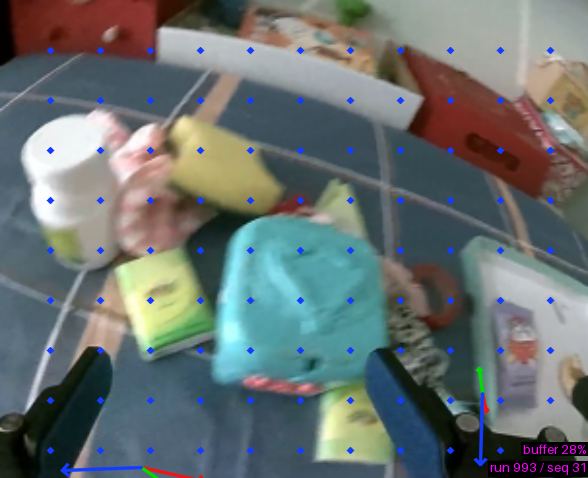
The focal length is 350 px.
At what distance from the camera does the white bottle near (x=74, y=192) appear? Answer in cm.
15.8 cm
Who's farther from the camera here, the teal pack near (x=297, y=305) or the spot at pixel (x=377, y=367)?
the teal pack near (x=297, y=305)
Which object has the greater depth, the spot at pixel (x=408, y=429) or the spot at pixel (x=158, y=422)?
the spot at pixel (x=158, y=422)
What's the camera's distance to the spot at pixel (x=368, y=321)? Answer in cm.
16.0 cm
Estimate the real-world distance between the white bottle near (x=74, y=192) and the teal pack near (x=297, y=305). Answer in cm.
13.1 cm
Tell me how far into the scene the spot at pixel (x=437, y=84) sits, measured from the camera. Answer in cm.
54.4 cm
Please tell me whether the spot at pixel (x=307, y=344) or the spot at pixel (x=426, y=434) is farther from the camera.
the spot at pixel (x=307, y=344)
